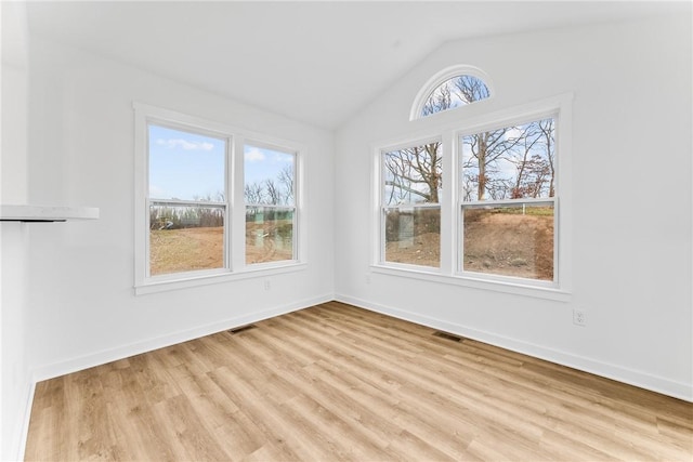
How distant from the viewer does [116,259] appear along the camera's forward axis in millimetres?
2650

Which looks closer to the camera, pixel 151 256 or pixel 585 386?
pixel 585 386

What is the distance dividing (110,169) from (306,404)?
250cm

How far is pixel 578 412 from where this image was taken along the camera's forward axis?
1948 mm

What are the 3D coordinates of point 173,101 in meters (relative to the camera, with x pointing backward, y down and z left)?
(-2.98, -1.27, 1.69)

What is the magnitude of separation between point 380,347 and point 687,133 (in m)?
2.83

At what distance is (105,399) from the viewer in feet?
6.77

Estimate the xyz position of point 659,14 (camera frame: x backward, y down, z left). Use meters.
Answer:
(-2.17, -1.54, -2.23)

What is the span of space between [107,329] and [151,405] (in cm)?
102

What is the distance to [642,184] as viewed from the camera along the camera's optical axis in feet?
7.40

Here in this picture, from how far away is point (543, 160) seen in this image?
2.83 meters

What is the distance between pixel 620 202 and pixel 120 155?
4120mm

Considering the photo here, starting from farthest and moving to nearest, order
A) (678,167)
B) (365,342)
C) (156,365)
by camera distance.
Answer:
(365,342) → (156,365) → (678,167)

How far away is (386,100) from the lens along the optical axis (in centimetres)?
392

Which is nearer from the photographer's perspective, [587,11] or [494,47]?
[587,11]

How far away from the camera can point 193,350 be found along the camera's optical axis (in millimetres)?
2859

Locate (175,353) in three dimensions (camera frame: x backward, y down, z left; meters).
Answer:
(-2.79, 1.12, 1.56)

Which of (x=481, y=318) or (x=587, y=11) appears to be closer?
(x=587, y=11)

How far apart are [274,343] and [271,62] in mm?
2803

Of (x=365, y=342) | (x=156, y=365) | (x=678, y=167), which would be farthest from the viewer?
(x=365, y=342)

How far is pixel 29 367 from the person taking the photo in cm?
223

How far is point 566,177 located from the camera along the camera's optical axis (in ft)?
8.49

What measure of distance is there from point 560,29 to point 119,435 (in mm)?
4315
